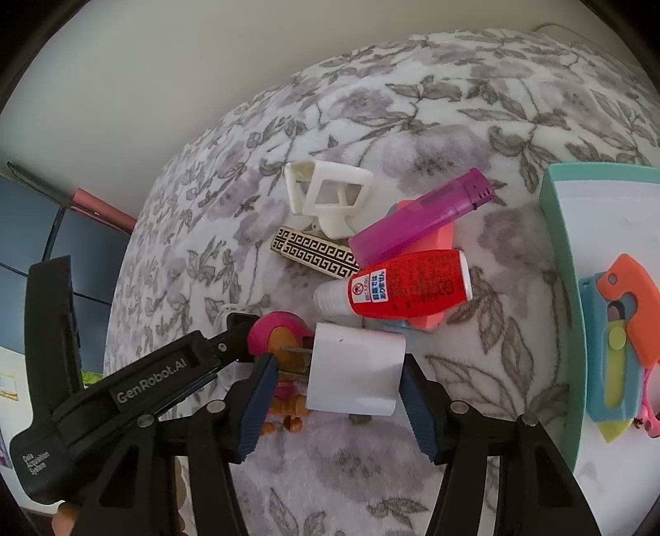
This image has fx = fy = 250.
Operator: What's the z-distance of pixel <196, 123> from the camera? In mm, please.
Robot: About 466 mm
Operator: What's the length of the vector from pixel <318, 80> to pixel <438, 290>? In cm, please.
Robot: About 35.0 cm
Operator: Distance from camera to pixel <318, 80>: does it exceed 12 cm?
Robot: Yes
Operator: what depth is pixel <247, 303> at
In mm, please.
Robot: About 201 mm
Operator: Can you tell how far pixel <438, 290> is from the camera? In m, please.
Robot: About 0.091 m
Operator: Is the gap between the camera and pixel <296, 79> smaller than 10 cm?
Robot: No
